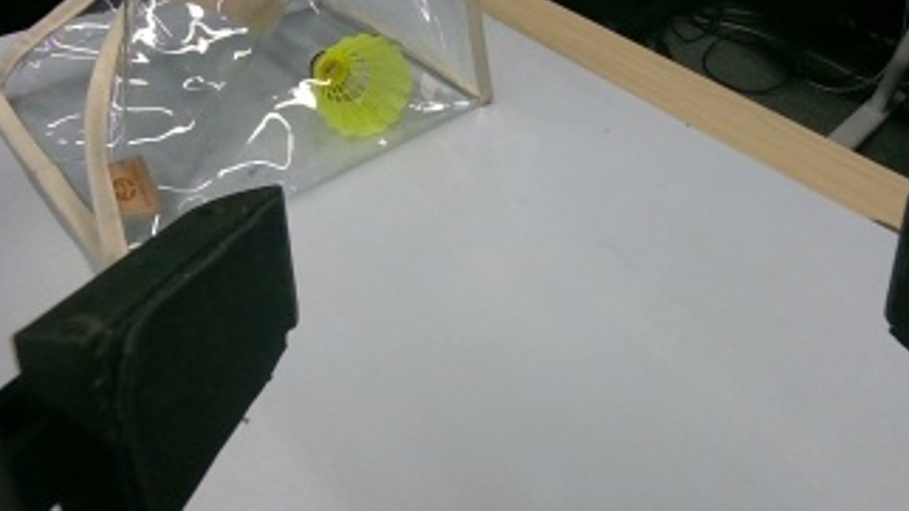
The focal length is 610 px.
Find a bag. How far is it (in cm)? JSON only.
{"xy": [320, 63], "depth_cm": 40.3}
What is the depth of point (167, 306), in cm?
6.0
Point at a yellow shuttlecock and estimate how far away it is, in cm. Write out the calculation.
Location: (357, 69)
Opposite edges: (317, 108), (408, 63)
Apparent size = √((408 - 317)² + (108 - 63)²) = 102 px
Physical size ≈ 6.7 cm
Distance = focal length × physical size / apparent size = 610 × 6.7 / 102 = 40.1 cm
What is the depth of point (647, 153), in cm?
40.9
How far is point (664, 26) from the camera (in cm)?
188.0
